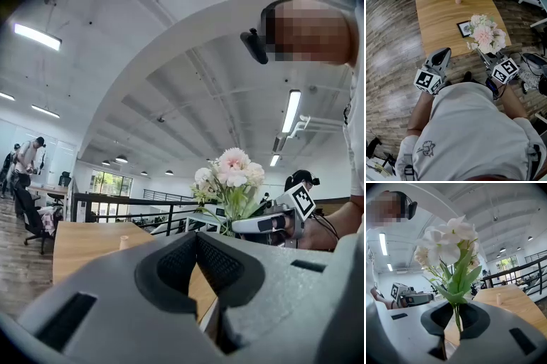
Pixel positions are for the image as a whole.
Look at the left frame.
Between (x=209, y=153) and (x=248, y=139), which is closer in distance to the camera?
(x=248, y=139)

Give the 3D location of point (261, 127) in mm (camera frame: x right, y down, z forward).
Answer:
(2429, -1714, 2595)

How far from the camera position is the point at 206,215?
2439 mm

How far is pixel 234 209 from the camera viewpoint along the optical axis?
0.185m

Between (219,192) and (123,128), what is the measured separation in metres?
5.326

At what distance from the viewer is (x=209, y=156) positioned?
6.439 m

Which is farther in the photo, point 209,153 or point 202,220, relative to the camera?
point 209,153

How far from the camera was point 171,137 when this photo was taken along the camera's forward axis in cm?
463.2

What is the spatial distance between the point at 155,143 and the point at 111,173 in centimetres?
417.9

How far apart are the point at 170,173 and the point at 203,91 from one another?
15.908 ft

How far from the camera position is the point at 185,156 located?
6774 millimetres

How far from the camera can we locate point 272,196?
4.306 metres

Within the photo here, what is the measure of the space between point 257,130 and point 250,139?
590 millimetres

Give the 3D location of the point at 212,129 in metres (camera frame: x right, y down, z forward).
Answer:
(1.114, -1.969, 3.608)

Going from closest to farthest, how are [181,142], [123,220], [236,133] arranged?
[236,133]
[181,142]
[123,220]

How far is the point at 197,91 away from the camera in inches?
83.98

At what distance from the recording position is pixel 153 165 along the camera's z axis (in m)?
8.047
